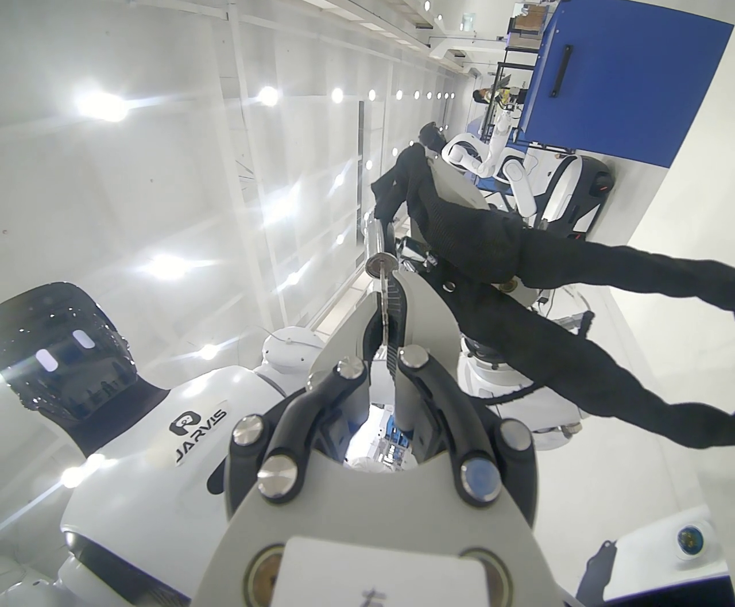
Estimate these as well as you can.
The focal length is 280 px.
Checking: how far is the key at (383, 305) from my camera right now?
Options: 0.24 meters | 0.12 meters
0.12 meters
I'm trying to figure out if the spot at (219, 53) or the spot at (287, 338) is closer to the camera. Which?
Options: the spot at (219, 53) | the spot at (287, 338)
the spot at (287, 338)
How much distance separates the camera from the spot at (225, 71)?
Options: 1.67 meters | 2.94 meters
2.94 meters
